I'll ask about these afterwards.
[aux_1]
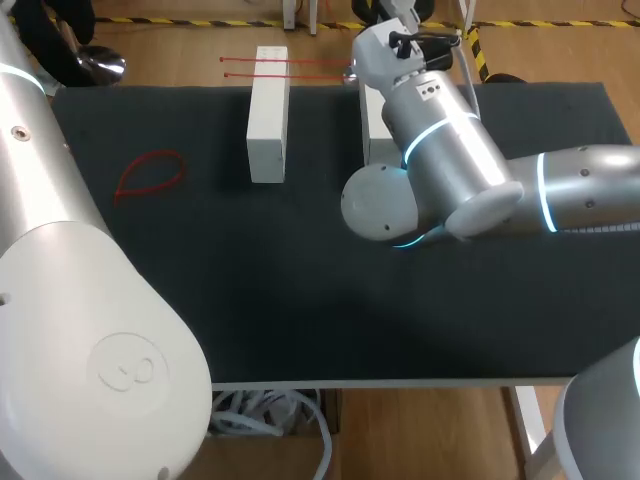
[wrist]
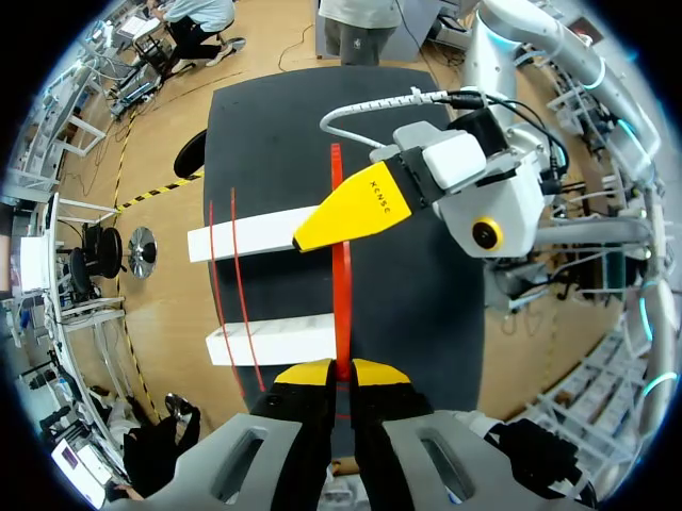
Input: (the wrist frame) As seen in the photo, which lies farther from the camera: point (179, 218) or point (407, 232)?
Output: Point (179, 218).
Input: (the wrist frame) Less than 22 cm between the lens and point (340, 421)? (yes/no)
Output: No.
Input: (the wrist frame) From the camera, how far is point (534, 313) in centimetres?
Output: 141.7 cm.
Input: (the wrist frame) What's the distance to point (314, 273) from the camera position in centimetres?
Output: 49.3 cm.
